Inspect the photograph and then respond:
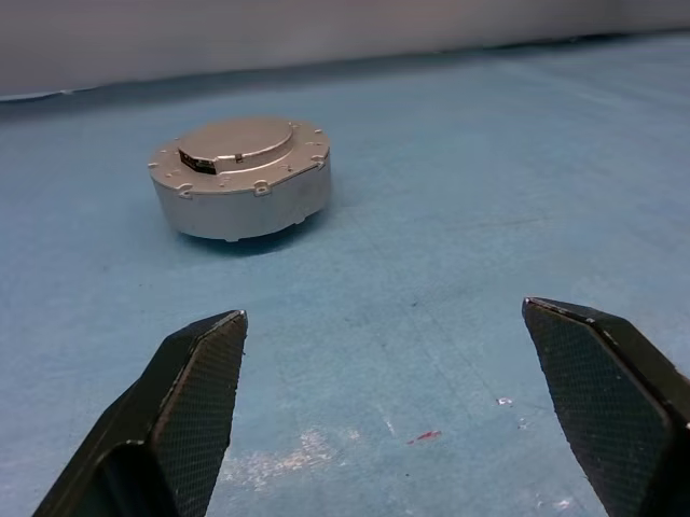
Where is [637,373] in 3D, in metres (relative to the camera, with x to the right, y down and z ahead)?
(0.046, 0.018, 0.066)

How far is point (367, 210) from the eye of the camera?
26.1 centimetres

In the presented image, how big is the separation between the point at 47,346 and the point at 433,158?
260 millimetres

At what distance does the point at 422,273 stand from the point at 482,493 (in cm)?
10.7

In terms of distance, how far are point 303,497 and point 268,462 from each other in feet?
0.056

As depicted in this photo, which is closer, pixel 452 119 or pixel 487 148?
pixel 487 148

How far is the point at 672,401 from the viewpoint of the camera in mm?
60

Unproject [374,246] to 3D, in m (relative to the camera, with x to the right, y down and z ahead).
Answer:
(0.016, -0.009, 0.234)

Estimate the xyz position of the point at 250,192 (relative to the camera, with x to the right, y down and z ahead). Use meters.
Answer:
(-0.049, -0.036, 0.217)

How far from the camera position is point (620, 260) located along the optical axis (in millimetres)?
219

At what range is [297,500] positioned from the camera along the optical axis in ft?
0.445

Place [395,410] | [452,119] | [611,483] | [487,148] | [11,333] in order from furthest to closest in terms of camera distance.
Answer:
[452,119]
[487,148]
[11,333]
[395,410]
[611,483]

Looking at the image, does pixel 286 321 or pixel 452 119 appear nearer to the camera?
pixel 286 321

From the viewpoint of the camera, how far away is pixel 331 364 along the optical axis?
175 millimetres

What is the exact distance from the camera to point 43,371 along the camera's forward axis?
0.176 meters

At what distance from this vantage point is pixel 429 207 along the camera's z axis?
10.27 inches

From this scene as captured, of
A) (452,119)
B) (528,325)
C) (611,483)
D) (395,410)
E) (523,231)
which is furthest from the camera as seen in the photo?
(452,119)

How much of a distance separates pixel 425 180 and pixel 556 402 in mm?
214

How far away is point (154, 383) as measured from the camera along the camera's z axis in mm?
70

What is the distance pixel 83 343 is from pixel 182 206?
0.082m

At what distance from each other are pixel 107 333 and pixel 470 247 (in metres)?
0.184

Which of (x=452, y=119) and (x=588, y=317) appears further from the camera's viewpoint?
(x=452, y=119)

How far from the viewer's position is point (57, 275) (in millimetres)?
222
